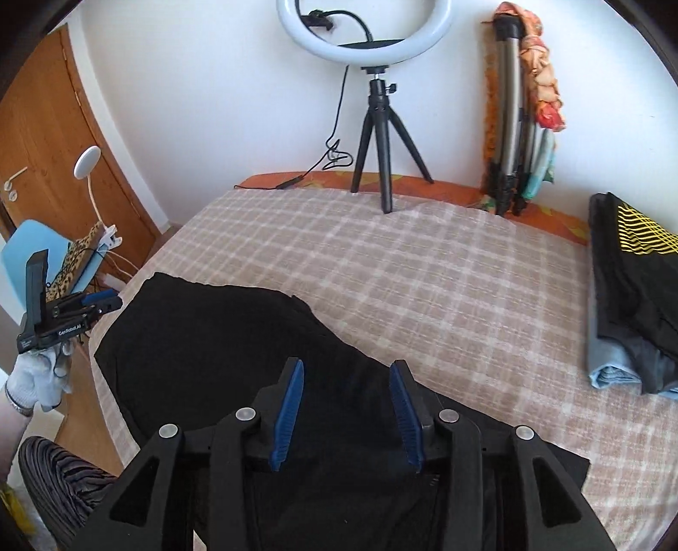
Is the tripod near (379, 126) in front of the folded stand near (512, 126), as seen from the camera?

No

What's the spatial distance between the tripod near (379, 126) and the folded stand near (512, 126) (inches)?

7.3 inches

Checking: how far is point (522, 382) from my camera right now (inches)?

7.1 inches

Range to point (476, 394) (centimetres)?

18.6 centimetres

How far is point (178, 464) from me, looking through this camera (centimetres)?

4.9 centimetres

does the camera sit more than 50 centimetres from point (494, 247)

No

